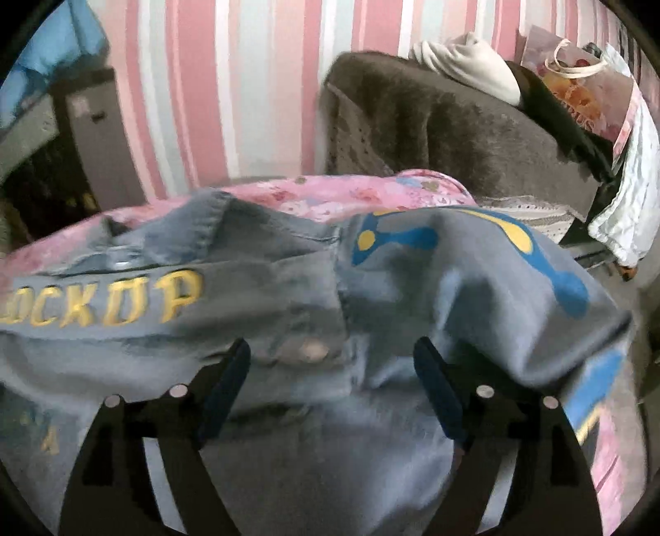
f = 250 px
> Find the distance between the jacket at (314, 330) and the camera. (Unit: cm) Number only.
15.3
> camera to the brown fuzzy chair at (454, 132) distance pls
(Unit: cm) Number only.
30.2
> Is the point at (203, 287) out past 30cm from the camera?
no
> If I drew a straight line from the point at (203, 287) to the brown fuzzy chair at (454, 132), how long would it be, in cm? Number only.
37.6
> Which of the point at (394, 285) and the point at (329, 68) is the camera farther from?
point at (329, 68)
> Can you tell how far the point at (378, 324) is from the camera, in cm? Number only.
14.9
> quick check: the point at (414, 122) or the point at (488, 259) closer to cam?
point at (488, 259)
